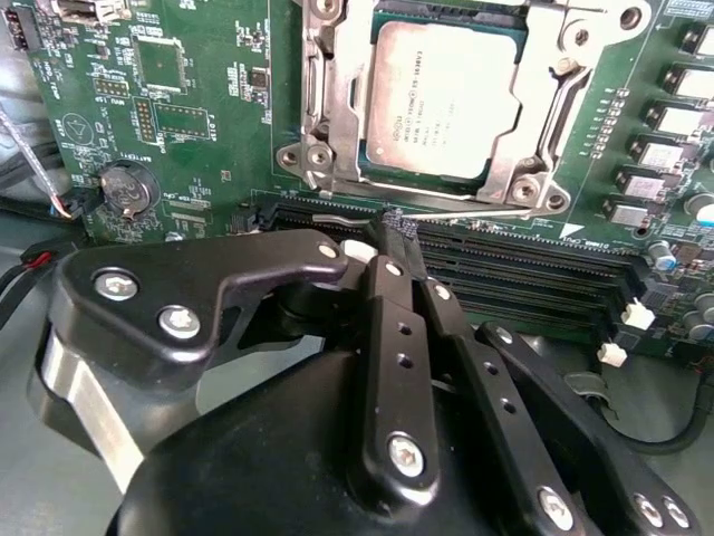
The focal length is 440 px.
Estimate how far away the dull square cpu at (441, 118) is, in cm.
12.6
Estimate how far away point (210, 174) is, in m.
0.170
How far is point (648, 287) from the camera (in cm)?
14.7
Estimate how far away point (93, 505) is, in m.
0.123
